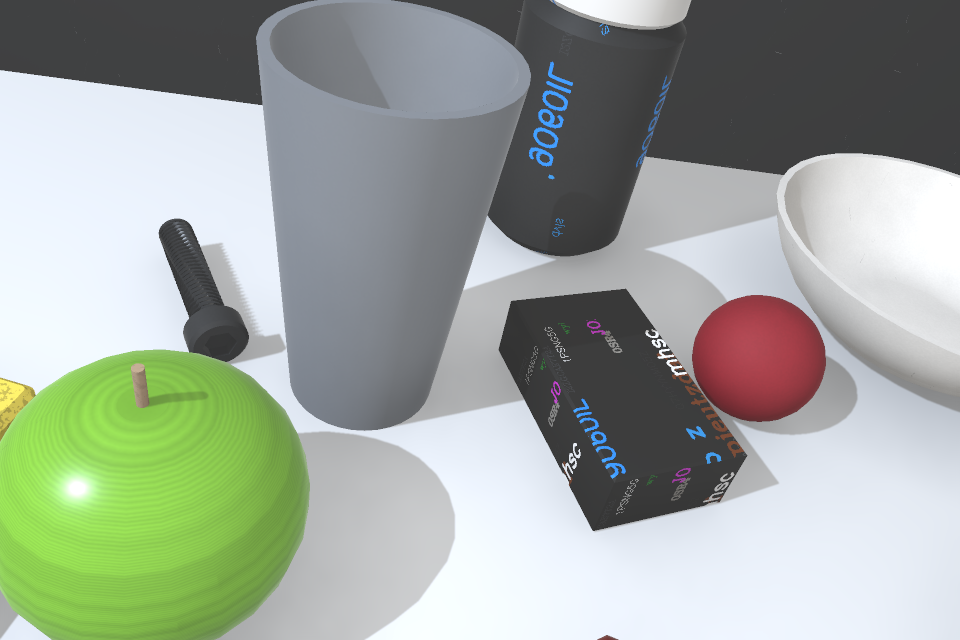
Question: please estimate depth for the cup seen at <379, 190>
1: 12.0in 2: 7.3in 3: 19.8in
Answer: 2: 7.3in

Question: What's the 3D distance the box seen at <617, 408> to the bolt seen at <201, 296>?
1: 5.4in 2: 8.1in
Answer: 1: 5.4in

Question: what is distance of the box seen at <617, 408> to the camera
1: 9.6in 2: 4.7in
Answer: 1: 9.6in

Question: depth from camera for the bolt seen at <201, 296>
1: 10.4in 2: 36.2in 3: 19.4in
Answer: 1: 10.4in

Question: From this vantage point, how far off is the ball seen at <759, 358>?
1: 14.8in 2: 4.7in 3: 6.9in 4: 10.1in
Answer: 4: 10.1in

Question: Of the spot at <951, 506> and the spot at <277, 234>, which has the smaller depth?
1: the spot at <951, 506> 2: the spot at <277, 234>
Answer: 2: the spot at <277, 234>

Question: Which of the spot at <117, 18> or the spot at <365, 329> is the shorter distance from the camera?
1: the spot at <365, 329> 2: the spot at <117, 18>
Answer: 1: the spot at <365, 329>

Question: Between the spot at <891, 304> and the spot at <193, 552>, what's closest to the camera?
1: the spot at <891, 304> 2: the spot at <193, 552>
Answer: 2: the spot at <193, 552>

